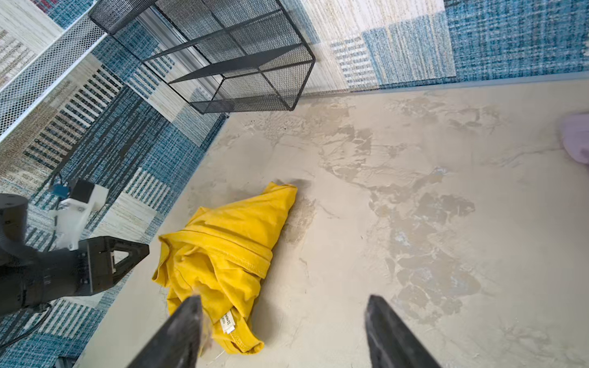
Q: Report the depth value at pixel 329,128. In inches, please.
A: Around 21.2 in.
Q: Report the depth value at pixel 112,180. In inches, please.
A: Around 26.3 in.
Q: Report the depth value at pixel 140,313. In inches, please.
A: Around 22.4 in.
